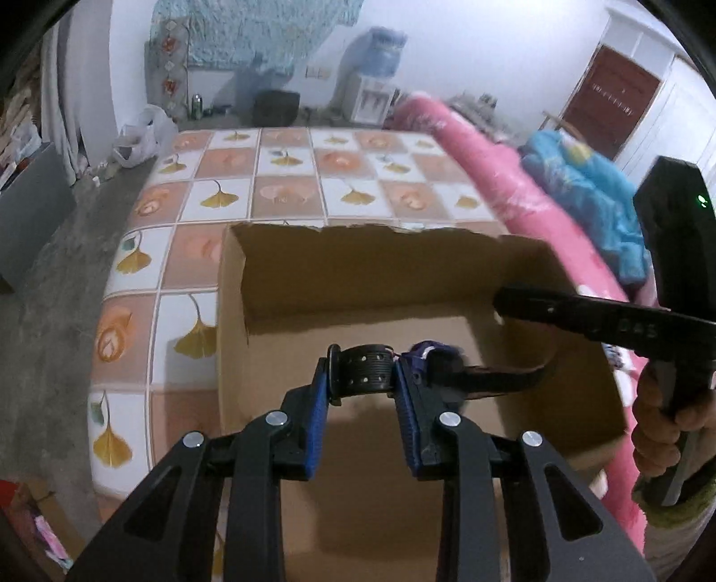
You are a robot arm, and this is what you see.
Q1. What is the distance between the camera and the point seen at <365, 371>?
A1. 11.2 centimeters

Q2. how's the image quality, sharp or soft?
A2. A bit soft and hazy

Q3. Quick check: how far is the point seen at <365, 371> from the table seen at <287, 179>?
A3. 34.6 centimeters

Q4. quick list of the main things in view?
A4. Gripper jaws, rolled belt-like item, cardboard box, tiled-pattern tabletop, water jug, pink bedding, door, a hand holding a black device

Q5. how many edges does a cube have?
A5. A cube has 12 edges.

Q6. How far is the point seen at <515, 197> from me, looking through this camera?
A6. 46.2 centimeters

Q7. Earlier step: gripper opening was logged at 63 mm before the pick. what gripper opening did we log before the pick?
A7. The gripper opening was logged at 63 mm.

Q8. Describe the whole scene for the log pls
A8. A gripper holds a dark rolled belt-like item over an open cardboard box on a table with a leaf-and-square patterned cover. A hand on the right holds another black device that reaches toward the box. Behind the table are pink and blue bedding, a water jug and a reddish-brown door against pale walls.

